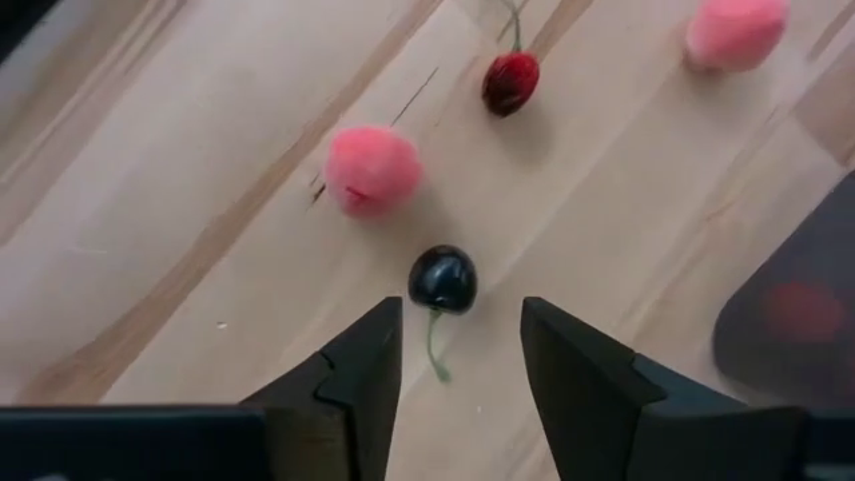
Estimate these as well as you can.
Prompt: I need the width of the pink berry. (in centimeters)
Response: About 3.2 cm.

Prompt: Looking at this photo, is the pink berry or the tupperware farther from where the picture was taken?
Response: The tupperware is the farther one.

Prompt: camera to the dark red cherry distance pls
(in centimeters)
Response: About 15.2 cm.

